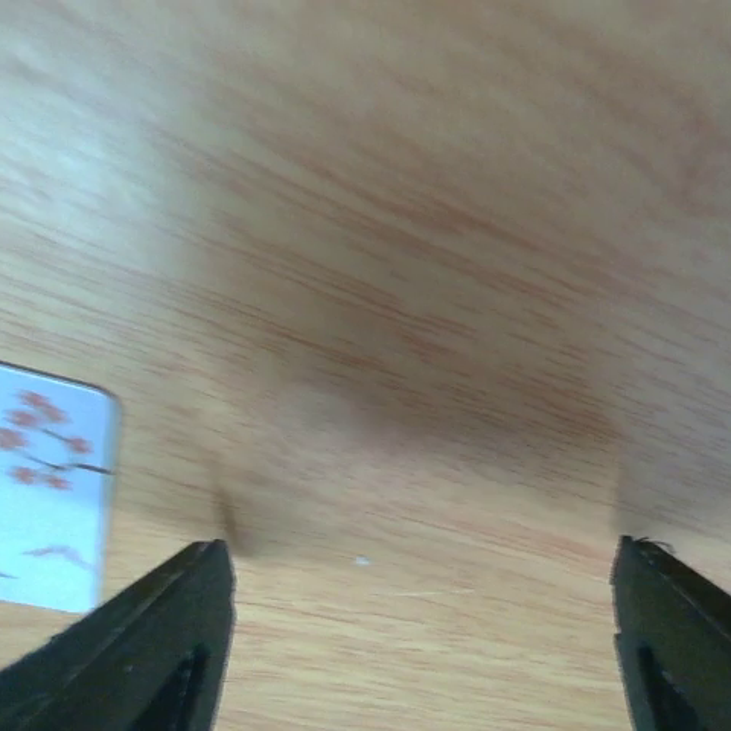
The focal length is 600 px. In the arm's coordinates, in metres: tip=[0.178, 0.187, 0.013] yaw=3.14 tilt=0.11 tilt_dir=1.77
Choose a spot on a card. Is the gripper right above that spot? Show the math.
Card: pixel (25, 437)
Spot straight below the gripper: (422, 541)
Gap right in the picture ≈ -0.057 m
Gap up in the picture ≈ 0.025 m
Picture right, in the arm's axes = (cos(yaw), sin(yaw)) = (cos(3.14), sin(3.14)) = (-1.000, 0.002)
Picture up, in the arm's axes = (-sin(yaw), cos(yaw)) = (-0.002, -1.000)
Move = gap right * picture right + gap up * picture up = -0.057 * (-1.000, 0.002) + 0.025 * (-0.002, -1.000) = (0.057, -0.025) m
Target = tip + move = (0.178, 0.187) + (0.057, -0.025) = (0.235, 0.162) m
Length of the move = sqrt(0.057^2 + (-0.025)^2) = 0.062 m
Lined up (within 0.02 m)? 0.062 >= 0.02, so no
